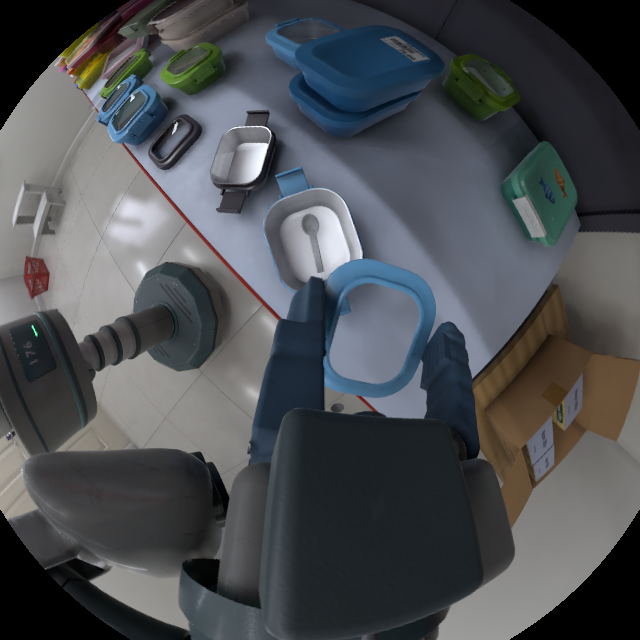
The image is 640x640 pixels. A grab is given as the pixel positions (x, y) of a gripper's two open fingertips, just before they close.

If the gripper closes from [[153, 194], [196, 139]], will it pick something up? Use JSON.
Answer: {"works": false, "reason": "finger_hits_object"}

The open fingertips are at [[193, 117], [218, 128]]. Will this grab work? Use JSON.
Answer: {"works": false, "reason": "finger_hits_object"}

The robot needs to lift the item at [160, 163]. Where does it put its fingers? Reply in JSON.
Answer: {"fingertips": [[155, 169], [199, 118]]}

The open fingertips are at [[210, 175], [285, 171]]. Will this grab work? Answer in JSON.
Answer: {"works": true}

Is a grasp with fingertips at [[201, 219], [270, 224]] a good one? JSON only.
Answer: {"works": false, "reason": "off_balance"}

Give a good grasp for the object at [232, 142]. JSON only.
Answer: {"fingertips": [[209, 188], [276, 190]]}

